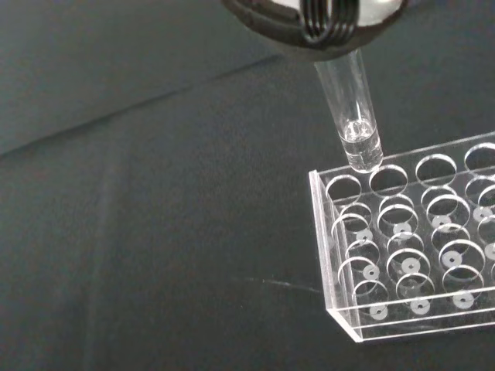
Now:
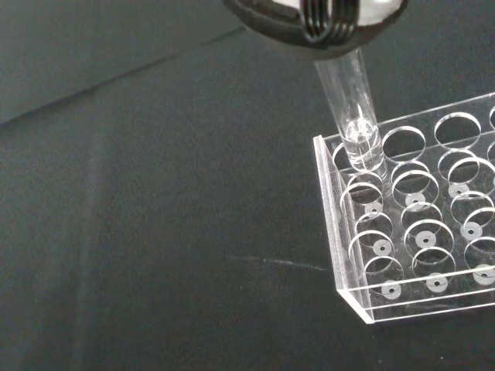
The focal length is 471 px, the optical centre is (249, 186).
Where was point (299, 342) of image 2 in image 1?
[294, 357]
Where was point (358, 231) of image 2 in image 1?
[348, 257]
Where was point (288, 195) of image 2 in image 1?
[286, 221]
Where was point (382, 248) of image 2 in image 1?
[371, 273]
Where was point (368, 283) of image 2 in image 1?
[357, 304]
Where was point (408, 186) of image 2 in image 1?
[396, 216]
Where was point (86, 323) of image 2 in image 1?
[95, 336]
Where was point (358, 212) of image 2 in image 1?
[350, 239]
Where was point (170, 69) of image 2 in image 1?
[181, 102]
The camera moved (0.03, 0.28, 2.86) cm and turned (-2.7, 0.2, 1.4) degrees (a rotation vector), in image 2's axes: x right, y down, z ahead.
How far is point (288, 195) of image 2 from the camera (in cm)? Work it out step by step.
In image 1: (286, 221)
Lens distortion: small
With the camera's turn undone = (286, 221) rotated by (2.7, -0.2, -1.4) degrees = (285, 198)
Shift in x = 285 - 288 = -3 px, too small to triangulate
Estimated depth ≈ 31.9 cm
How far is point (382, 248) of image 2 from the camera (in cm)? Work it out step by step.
In image 1: (371, 273)
Lens distortion: small
With the camera's turn undone = (371, 273) rotated by (2.7, -0.2, -1.4) degrees = (370, 247)
Shift in x = 370 - 382 = -12 px
Pixels from centre = 370 - 249 = 121 px
Depth = (focal length × move right - pixels from centre × move ahead) / shift = (471 × 0.03 - 121 × 2.86) / (-12) = (14.13 - 346.06) / (-12) = -331.93 / (-12) = 27.7 cm
